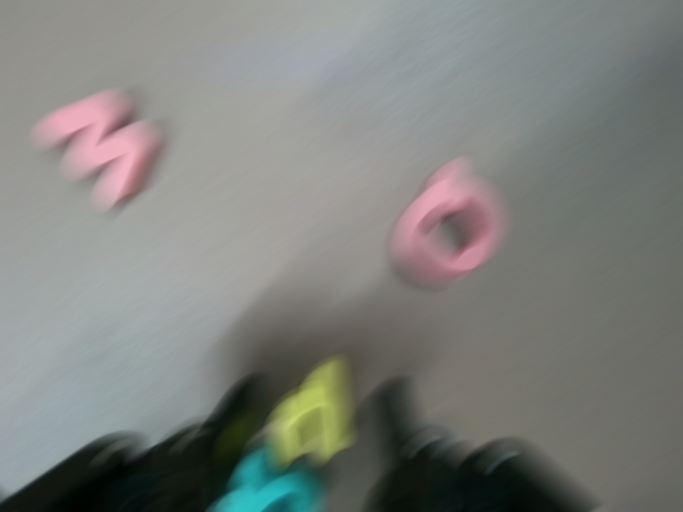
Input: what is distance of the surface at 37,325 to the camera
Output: I'd estimate 0.149 metres.
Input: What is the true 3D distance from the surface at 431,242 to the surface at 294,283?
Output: Estimated: 0.052 metres.
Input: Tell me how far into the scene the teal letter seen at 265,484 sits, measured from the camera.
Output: 0.150 metres, roughly.
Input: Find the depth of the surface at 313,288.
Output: Looks like 0.151 metres.
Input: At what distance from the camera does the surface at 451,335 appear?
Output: Roughly 0.154 metres.
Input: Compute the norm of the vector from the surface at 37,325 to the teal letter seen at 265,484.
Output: roughly 0.101 metres
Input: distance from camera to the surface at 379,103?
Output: It's roughly 0.144 metres from the lens.
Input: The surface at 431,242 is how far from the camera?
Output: The surface at 431,242 sits about 0.150 metres away.
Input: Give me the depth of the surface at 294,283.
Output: I'd estimate 0.150 metres.
